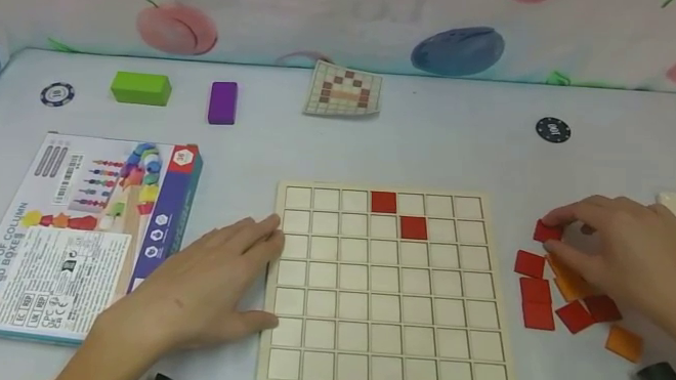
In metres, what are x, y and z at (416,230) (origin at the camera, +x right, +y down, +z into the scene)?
(0.078, 0.045, 0.513)

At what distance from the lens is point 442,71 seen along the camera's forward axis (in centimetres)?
61.1

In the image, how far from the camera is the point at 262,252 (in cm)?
45.3

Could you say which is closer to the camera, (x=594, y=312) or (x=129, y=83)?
(x=594, y=312)

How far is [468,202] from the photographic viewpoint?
0.532 metres

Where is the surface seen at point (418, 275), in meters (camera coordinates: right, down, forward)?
(0.076, 0.091, 0.490)

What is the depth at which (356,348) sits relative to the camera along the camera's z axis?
17.90 inches

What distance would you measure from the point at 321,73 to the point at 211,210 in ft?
0.778

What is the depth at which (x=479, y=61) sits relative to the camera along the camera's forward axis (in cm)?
58.4

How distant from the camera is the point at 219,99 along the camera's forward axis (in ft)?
1.867

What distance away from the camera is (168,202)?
0.474m

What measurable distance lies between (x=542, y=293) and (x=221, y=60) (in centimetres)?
45.3

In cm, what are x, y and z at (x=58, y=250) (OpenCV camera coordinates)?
(-25.7, 6.2, 43.9)

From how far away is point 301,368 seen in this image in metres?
0.440

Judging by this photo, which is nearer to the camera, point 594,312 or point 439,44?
point 594,312

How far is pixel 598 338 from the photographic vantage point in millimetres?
477

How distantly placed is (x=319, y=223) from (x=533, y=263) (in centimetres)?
21.4

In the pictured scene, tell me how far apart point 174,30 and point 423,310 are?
1.401 feet

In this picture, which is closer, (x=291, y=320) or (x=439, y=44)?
(x=291, y=320)

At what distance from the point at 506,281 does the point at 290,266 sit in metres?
0.208

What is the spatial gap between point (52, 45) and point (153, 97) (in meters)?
0.168
